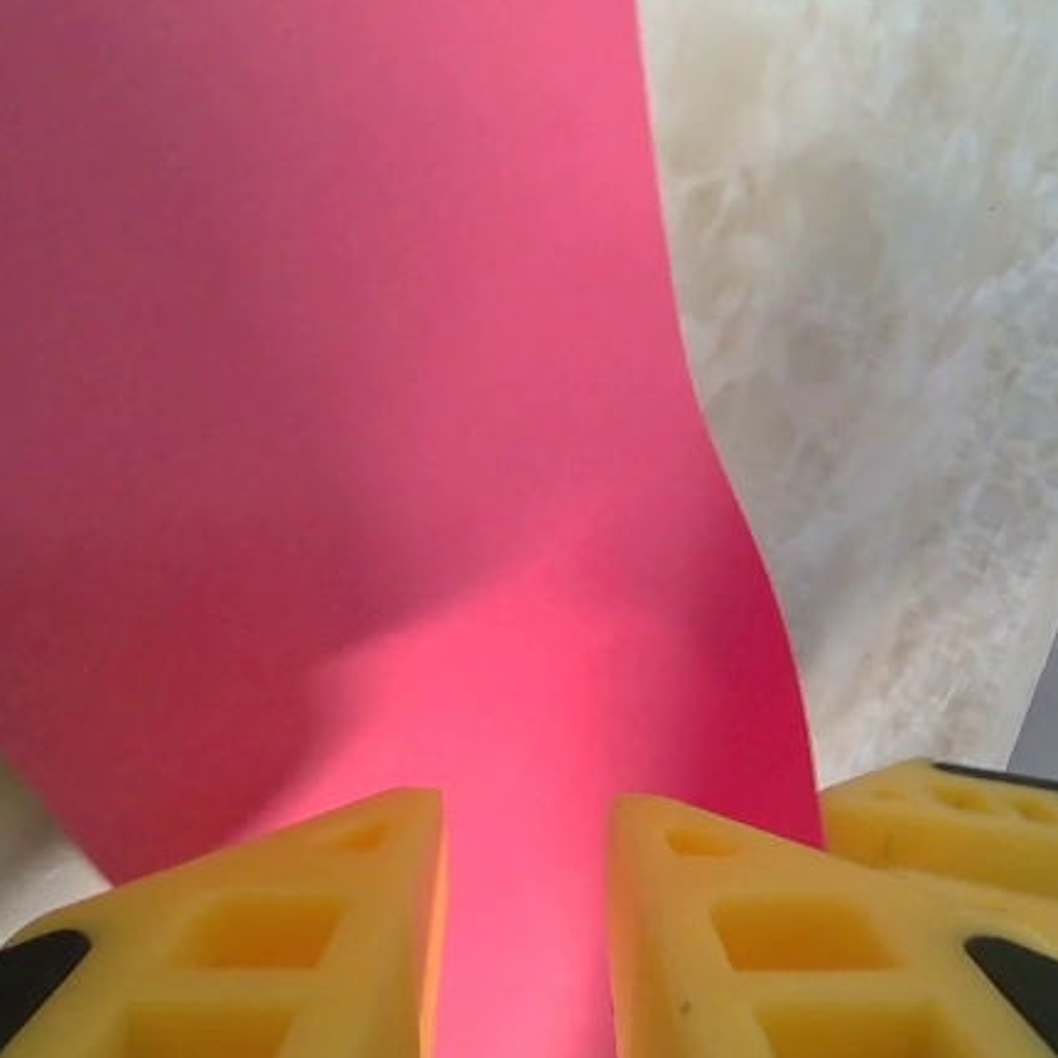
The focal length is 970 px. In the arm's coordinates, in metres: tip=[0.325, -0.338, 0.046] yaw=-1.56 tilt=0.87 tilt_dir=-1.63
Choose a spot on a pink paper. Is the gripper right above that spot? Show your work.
Pink paper: pixel (222, 379)
Spot straight below the gripper: (348, 714)
Error right in the picture ~ -0.007 m
Error up in the picture ~ 0.042 m
Picture right, in the arm's axes = (cos(yaw), sin(yaw)) = (cos(-1.56), sin(-1.56)) = (0.011, -1.000)
Picture up, in the arm's axes = (-sin(yaw), cos(yaw)) = (1.000, 0.011)
Move = error right * picture right + error up * picture up = -0.007 * (0.011, -1.000) + 0.042 * (1.000, 0.011) = (0.042, 0.007) m
Target = tip + move = (0.325, -0.338) + (0.042, 0.007) = (0.367, -0.331) m
Distance to move = sqrt(0.042**2 + 0.007**2) = 0.043 m
Lined up (within 0.02 m)? 0.043 >= 0.02, so no
